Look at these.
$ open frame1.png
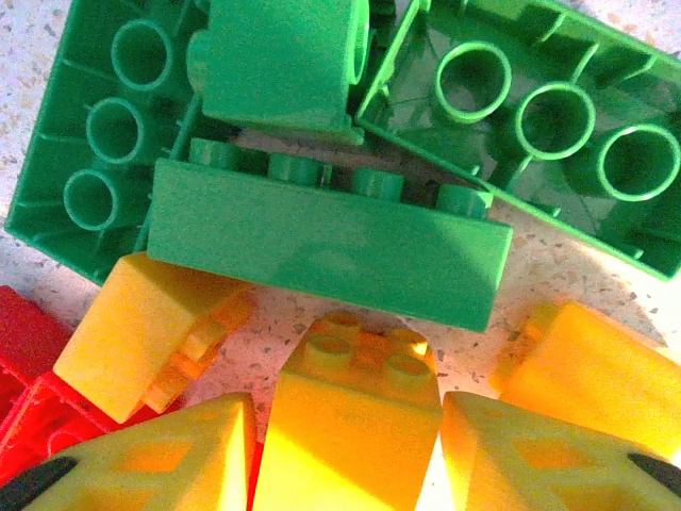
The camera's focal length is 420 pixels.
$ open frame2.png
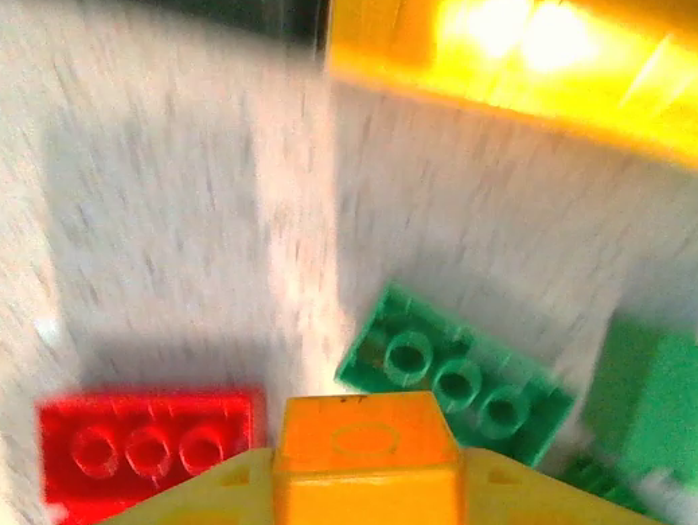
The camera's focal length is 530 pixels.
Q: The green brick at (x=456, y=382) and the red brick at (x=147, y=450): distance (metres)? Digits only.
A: 0.09
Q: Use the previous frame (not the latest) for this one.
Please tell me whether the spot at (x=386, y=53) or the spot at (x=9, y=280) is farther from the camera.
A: spot at (x=9, y=280)
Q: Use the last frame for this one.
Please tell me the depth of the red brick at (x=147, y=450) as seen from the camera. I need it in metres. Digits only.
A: 0.16
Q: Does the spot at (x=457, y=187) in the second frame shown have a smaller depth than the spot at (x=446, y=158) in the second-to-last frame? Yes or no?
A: no
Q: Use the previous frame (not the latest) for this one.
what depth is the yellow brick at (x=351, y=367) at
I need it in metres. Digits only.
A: 0.08
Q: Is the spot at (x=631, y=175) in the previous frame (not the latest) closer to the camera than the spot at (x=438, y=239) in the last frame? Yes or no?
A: yes
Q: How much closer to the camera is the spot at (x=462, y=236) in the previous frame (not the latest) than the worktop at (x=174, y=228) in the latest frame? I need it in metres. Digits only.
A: 0.10
